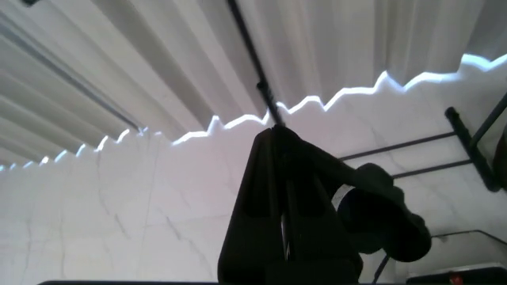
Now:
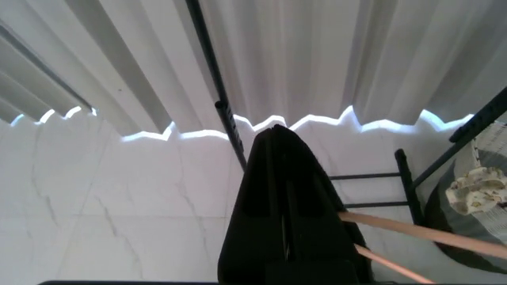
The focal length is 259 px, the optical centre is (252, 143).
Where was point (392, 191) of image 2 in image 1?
[450, 151]
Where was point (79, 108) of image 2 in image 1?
[128, 131]
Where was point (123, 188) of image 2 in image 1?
[179, 194]
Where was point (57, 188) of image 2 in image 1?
[122, 204]
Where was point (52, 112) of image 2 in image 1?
[107, 138]
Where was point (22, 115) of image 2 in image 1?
[84, 144]
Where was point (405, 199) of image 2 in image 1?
[467, 158]
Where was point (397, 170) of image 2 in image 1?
[451, 129]
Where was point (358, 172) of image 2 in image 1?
[408, 139]
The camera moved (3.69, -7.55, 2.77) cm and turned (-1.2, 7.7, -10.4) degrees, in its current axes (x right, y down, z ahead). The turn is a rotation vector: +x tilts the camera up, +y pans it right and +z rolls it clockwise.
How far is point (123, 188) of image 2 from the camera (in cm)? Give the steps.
Match in image 1: (179, 194)
Lens distortion: small
Without the rotation = (179, 194) rotated by (1.2, -7.7, 10.4) degrees = (132, 173)
Shift in y = 173 - 188 = -15 px
Pixels from centre = 173 - 143 = 30 px
Depth = (focal length * move down - pixels from centre * move ahead) / shift = (259 * (-7.55) - 30 * 2.77) / (-15) = (-1955.45 - 83.1) / (-15) = -2038.55 / (-15) = 135.9 cm
